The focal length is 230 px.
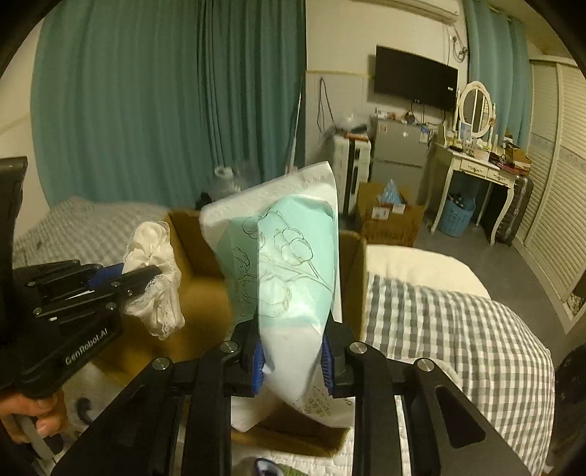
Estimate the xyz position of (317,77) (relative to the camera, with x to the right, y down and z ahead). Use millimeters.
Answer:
(204, -1363, 1448)

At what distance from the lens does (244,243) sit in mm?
124

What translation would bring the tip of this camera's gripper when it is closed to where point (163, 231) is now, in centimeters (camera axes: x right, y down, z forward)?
(-11.1, -4.8, 4.1)

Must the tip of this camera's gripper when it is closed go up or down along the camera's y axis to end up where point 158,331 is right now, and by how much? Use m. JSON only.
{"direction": "down", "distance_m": 0.030}

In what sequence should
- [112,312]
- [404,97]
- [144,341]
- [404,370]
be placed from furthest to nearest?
[404,97]
[144,341]
[112,312]
[404,370]

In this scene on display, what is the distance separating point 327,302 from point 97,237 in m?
0.514

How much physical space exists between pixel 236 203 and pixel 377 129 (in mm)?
1500

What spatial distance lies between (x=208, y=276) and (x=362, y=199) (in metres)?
1.408

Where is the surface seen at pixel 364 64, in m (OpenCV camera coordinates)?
(0.571, -1.436, 1.296)

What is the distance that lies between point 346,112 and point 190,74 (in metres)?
1.350

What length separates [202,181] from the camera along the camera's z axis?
1899mm

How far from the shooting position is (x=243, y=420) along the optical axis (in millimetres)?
95

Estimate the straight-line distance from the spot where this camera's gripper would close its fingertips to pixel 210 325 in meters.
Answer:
0.158

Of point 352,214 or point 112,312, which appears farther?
point 352,214

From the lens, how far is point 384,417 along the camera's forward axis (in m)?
0.043

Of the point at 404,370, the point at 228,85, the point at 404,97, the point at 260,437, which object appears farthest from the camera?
the point at 228,85

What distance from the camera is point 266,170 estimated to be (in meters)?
2.019

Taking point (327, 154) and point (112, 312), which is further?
point (327, 154)

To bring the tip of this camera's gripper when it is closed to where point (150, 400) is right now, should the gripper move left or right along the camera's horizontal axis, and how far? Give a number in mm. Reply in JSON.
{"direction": "left", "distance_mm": 44}

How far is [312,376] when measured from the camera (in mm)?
86

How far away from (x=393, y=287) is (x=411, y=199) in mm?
1520

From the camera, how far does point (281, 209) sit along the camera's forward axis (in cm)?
11.2

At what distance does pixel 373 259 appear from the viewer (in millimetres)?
376

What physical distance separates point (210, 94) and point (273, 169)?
0.944 m

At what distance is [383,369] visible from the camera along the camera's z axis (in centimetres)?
6.2

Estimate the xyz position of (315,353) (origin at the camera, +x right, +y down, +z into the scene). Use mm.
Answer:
(10, 44, 85)

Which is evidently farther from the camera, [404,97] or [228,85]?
[228,85]
